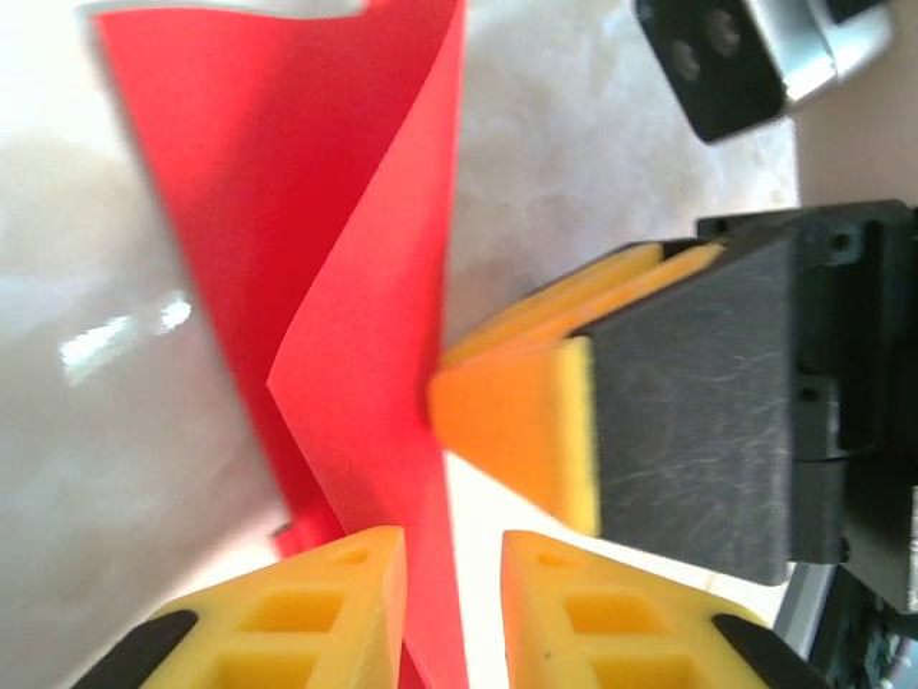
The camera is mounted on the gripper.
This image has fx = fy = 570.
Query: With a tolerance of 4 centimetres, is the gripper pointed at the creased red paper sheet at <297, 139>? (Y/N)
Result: N.
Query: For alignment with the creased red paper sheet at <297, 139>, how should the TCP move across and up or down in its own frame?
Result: 3.3 centimetres to the left / 6.0 centimetres up.
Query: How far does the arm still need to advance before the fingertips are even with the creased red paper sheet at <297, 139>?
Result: Approx. 5.4 centimetres.
